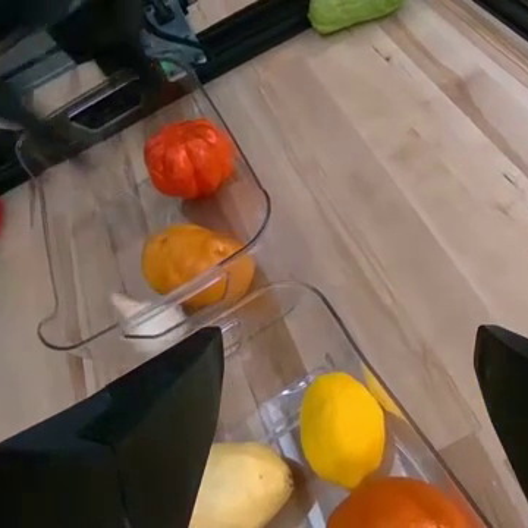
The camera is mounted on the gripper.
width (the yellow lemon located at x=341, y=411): 0.050m
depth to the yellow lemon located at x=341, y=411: 0.281m
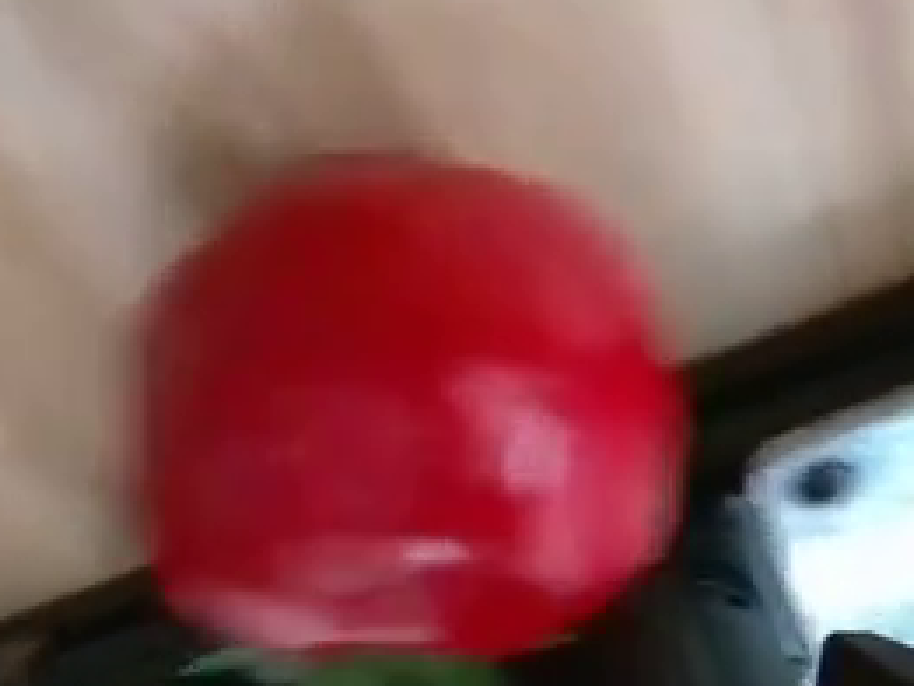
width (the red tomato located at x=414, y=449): 0.065m
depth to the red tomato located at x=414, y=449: 0.120m
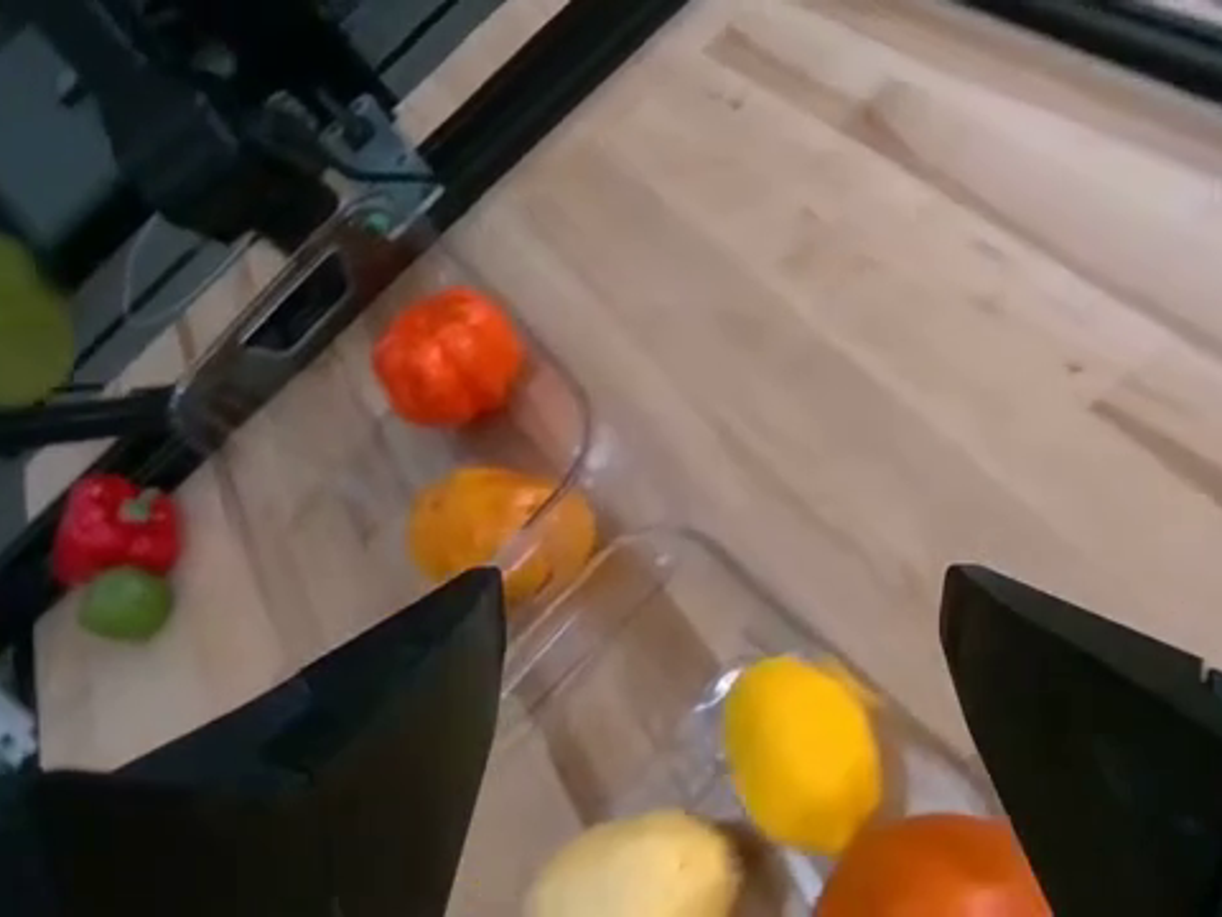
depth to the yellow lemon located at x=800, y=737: 0.275m
